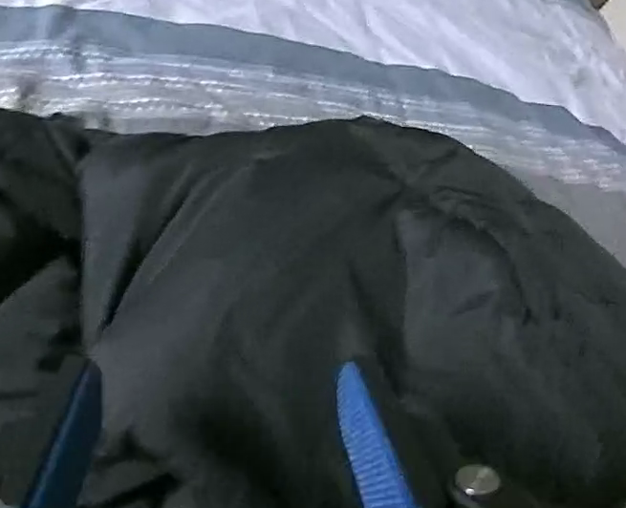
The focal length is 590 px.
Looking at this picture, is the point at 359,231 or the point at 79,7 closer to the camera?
the point at 359,231

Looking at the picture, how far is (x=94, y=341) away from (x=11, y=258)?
0.05 m

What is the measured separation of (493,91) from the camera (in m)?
0.59

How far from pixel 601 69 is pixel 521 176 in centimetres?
43.7

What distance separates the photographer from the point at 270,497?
0.636ft

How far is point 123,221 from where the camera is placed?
229 millimetres

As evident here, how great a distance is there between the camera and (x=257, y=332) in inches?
7.88

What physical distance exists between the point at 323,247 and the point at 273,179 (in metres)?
0.04

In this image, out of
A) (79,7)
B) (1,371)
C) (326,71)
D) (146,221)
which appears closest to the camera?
(1,371)

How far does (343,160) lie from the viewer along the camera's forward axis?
279mm

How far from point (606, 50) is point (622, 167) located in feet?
1.11

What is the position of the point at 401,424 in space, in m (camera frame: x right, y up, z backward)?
(0.015, -0.029, -0.096)

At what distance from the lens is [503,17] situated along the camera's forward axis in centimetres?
71.1

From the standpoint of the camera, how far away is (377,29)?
0.56 meters

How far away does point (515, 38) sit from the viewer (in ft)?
2.28

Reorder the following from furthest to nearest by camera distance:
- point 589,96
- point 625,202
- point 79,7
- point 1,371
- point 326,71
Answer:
point 589,96 → point 625,202 → point 326,71 → point 79,7 → point 1,371

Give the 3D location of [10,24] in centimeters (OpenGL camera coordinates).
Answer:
(-21.3, 16.4, -35.5)

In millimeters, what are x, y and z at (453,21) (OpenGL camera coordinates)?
(171, 265, -633)

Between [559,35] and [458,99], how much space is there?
1.245 feet

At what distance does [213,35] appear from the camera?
44.1 cm

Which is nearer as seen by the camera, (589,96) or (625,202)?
(625,202)

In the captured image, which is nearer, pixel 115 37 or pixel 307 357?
pixel 307 357

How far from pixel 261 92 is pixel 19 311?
0.28 metres
